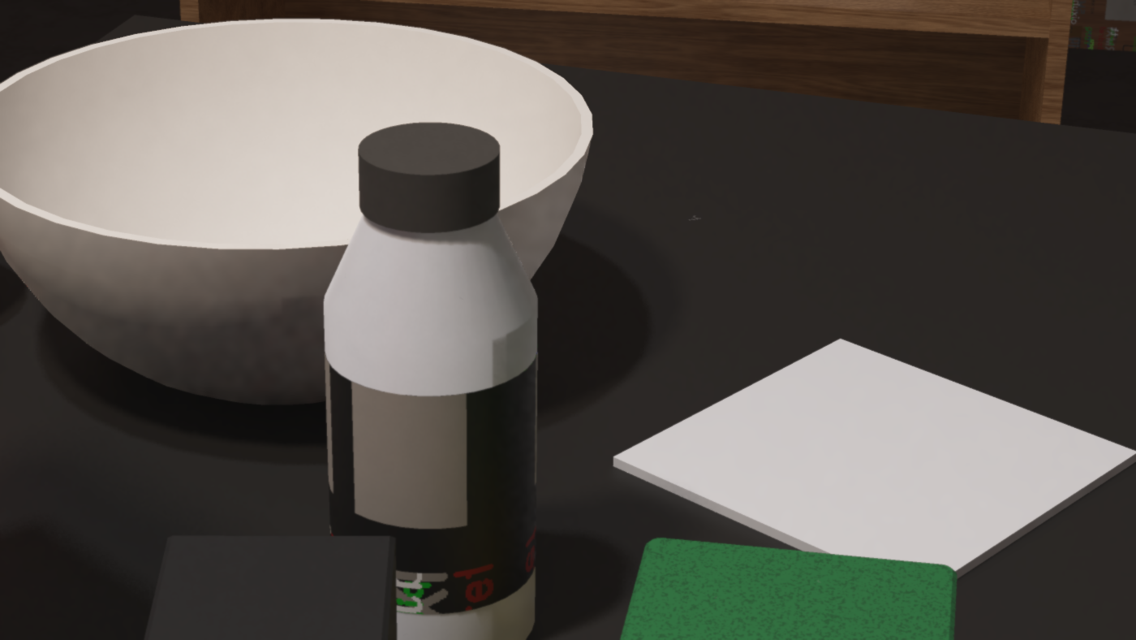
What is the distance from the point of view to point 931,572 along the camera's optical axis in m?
0.554

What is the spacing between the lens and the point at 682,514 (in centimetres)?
63.9

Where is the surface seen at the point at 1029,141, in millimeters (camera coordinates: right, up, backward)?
(155, 60, -868)

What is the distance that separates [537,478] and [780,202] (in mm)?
196

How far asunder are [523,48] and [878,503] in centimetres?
139.0

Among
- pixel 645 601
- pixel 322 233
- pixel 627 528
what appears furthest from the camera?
pixel 322 233

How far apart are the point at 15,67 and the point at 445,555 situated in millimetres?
3216

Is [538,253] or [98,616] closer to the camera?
[98,616]

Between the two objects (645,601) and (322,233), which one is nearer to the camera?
(645,601)

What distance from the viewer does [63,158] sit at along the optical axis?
0.734m

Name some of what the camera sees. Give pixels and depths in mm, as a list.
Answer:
- tile (876, 461): 659 mm

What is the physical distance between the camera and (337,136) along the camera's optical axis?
77.0 centimetres

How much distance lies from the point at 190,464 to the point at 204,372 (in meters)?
0.024

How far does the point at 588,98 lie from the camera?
89.9cm

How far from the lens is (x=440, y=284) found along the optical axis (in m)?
0.539

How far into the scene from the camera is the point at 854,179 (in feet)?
2.742

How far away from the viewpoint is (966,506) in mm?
639

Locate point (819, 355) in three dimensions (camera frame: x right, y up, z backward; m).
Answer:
(0.069, -0.010, -0.714)
